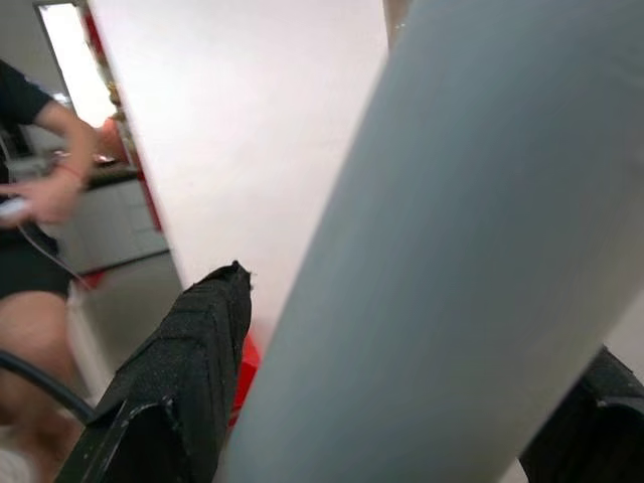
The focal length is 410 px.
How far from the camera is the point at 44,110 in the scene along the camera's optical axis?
102.3 centimetres

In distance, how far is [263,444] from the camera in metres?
0.060

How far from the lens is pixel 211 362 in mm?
73

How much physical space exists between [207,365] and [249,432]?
0.015 m

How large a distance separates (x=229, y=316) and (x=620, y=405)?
0.067 meters

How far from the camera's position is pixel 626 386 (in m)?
0.061

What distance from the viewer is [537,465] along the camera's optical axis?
75 mm

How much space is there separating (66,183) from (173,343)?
107.6 centimetres

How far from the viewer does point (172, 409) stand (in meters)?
0.061

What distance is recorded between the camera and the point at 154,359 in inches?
2.56

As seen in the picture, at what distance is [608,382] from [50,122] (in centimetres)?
124.9

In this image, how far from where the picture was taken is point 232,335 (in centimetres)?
8.5

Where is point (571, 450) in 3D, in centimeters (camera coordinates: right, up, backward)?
(3.9, -3.3, -6.4)

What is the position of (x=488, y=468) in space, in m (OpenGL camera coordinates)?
(0.025, -0.034, -0.061)
